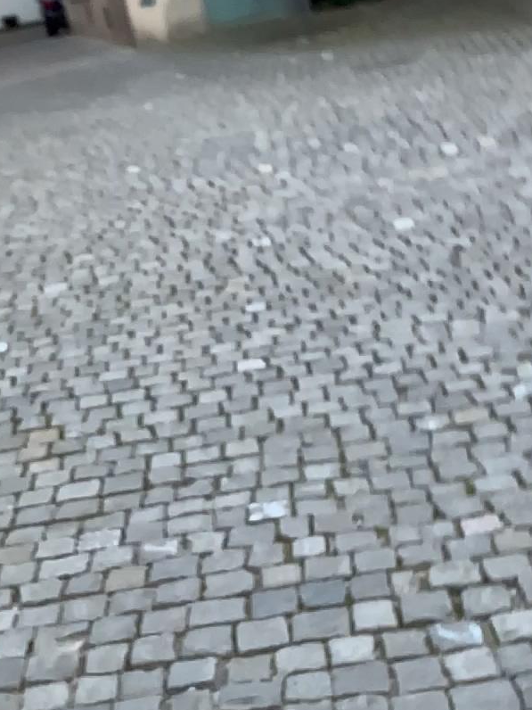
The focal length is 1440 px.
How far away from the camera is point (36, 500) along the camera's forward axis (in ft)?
12.2

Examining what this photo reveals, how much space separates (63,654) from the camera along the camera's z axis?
2.90m

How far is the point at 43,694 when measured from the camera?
2.76m

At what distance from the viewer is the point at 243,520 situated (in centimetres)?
339

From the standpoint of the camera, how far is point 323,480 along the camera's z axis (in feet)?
11.6

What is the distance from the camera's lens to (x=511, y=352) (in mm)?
4183
